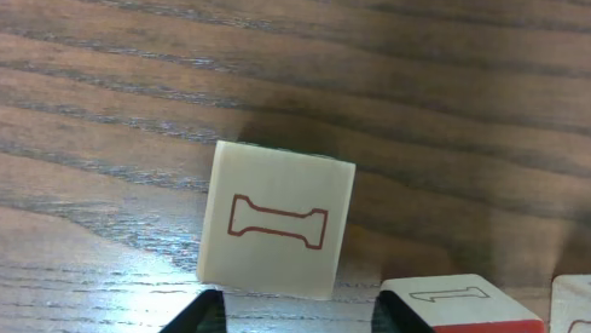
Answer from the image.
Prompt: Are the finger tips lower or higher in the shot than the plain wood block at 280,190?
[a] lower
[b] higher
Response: [a] lower

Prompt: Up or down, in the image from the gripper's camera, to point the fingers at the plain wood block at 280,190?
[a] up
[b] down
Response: [a] up

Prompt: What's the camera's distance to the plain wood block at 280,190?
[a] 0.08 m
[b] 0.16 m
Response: [a] 0.08 m

